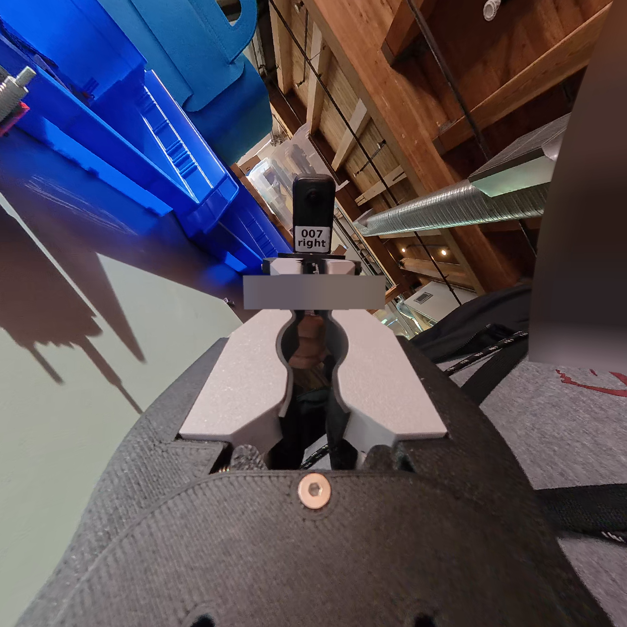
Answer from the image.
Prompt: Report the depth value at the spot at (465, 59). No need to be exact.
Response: 9 ft.

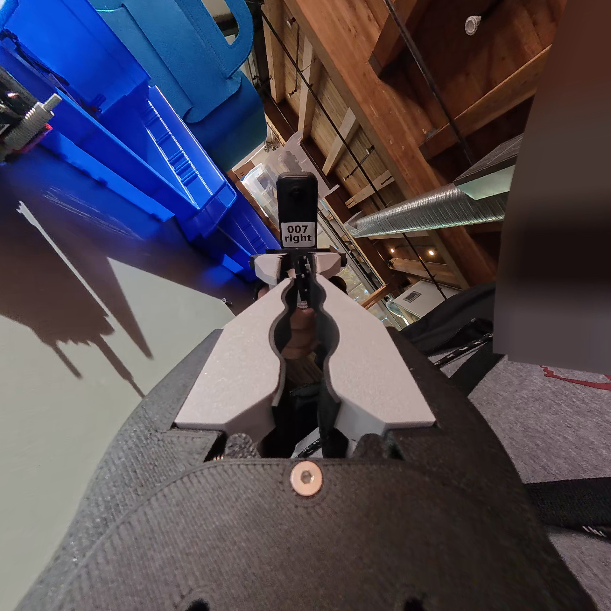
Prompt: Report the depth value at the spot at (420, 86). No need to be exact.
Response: 11 ft.

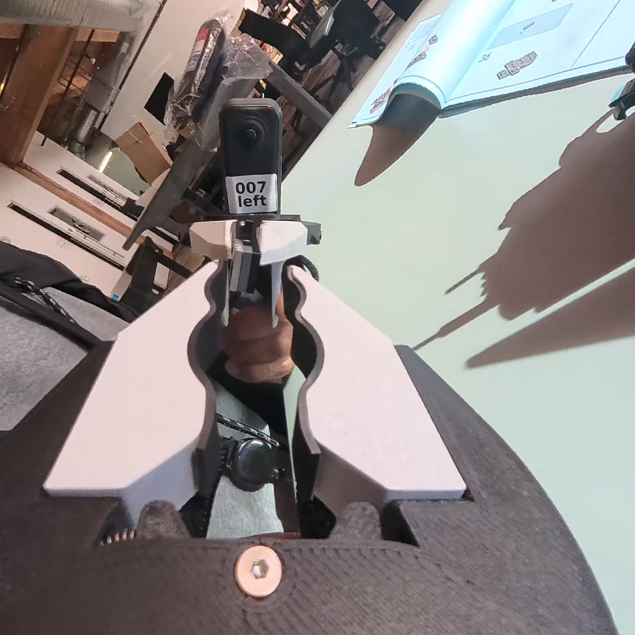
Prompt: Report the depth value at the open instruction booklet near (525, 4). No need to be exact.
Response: 1 ft.

